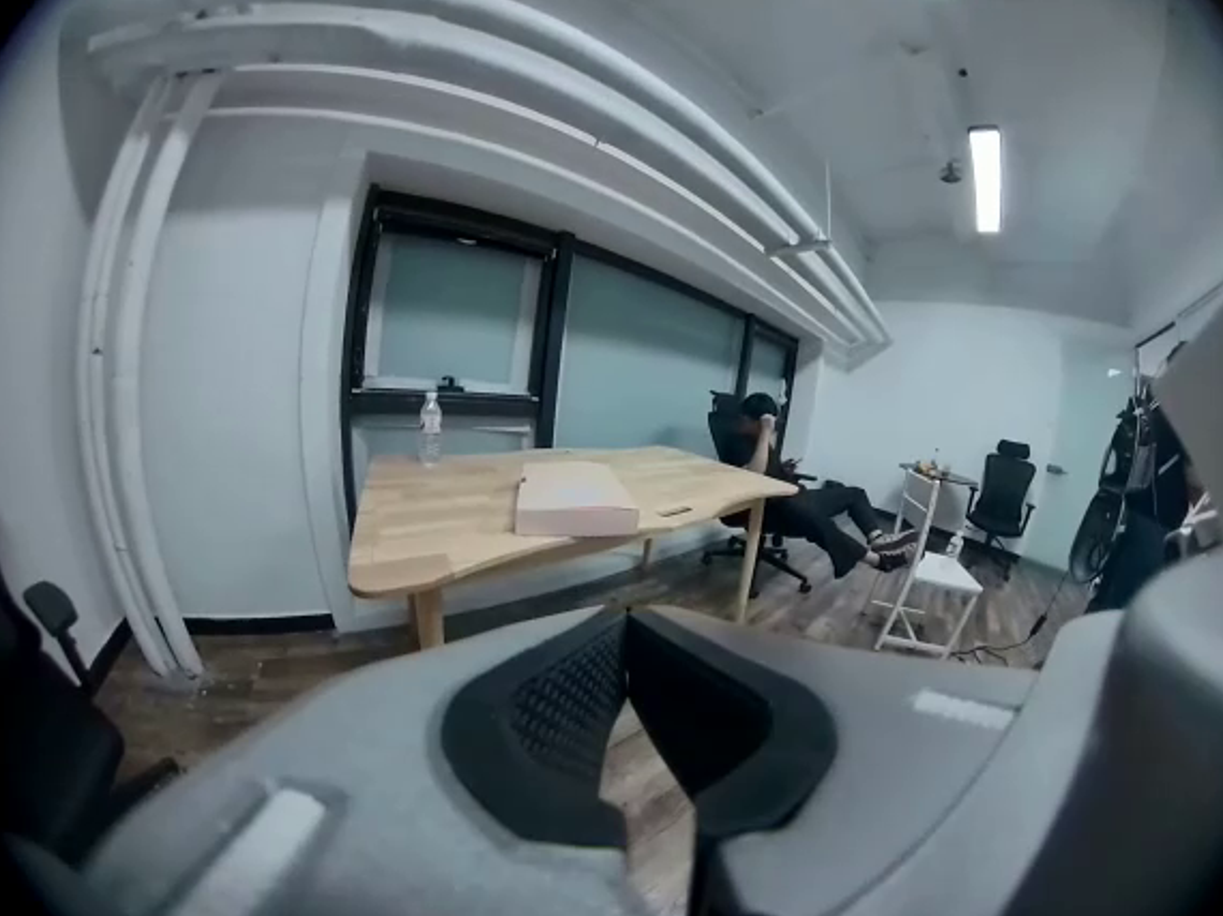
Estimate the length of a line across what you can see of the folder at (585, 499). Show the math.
Real size ≈ 23.2 cm
Edge pixels: (518, 499), (631, 499)
Apparent size = 631 - 518 = 113 px
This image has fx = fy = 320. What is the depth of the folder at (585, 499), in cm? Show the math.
Distance = focal length · real size / apparent size = 320 · 23.2 / 113 = 65.7 cm
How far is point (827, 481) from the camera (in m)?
3.651
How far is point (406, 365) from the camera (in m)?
1.261
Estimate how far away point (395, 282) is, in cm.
114.3
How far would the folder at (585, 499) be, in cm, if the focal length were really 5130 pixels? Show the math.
Distance = focal length · real size / apparent size = 5130 · 23.2 / 113 = 1053.2 cm
